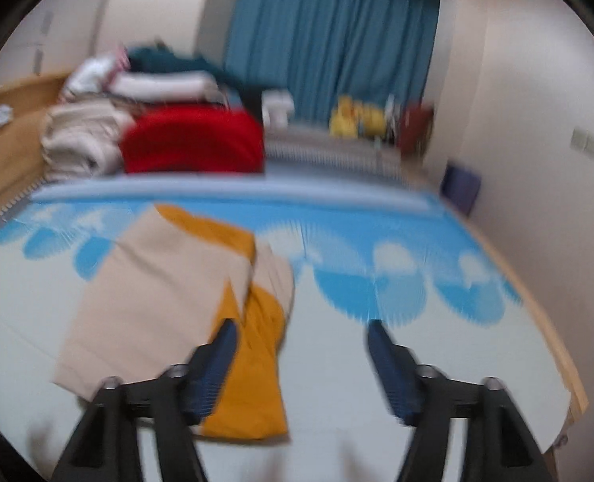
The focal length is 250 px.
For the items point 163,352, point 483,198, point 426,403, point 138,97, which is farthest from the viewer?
point 483,198

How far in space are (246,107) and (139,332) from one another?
40.02 inches

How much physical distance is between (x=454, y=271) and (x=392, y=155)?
936 millimetres

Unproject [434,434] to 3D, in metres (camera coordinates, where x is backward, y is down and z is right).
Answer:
(-0.043, 0.052, 0.038)

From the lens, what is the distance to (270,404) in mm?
218

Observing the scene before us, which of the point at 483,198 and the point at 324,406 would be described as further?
the point at 483,198

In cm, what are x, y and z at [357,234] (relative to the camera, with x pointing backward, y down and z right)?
(-68.4, -2.0, 17.0)

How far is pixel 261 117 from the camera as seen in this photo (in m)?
0.974

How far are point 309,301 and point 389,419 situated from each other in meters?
0.247

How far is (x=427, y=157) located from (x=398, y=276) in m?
1.132

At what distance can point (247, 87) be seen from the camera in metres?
0.884

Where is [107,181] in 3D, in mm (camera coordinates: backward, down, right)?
(-688, -235, -700)

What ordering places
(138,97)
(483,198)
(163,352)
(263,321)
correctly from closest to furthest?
(163,352) → (263,321) → (138,97) → (483,198)

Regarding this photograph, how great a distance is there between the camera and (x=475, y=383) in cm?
30.1

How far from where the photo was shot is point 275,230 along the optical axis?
626mm

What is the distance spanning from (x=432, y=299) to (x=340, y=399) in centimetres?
34.1

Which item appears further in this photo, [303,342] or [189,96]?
[189,96]

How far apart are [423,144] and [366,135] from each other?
34.7 centimetres

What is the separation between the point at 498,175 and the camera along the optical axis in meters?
0.926

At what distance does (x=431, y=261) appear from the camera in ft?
2.062

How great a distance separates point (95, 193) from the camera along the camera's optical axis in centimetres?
64.8

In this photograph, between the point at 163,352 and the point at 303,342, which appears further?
the point at 303,342

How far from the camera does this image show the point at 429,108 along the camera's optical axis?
113.8 centimetres
